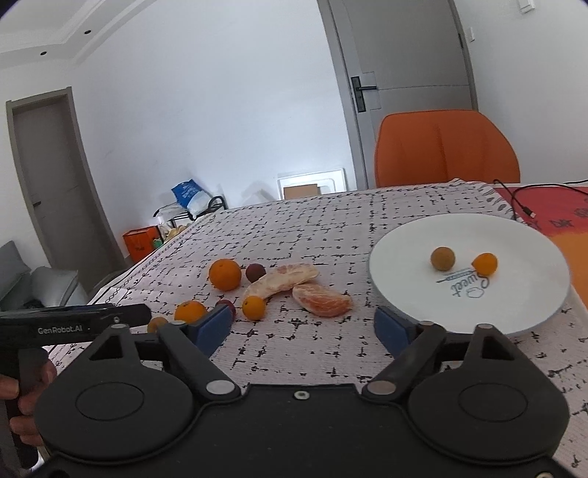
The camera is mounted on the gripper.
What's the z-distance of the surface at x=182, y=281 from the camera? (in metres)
0.380
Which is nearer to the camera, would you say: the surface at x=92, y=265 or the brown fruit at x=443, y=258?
brown fruit at x=443, y=258
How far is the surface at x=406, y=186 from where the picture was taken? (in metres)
0.545
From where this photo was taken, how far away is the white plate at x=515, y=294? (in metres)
0.199
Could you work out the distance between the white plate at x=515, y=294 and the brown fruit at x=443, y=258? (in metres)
0.087
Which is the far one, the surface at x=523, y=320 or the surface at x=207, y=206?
surface at x=207, y=206
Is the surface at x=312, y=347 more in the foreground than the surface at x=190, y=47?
Yes
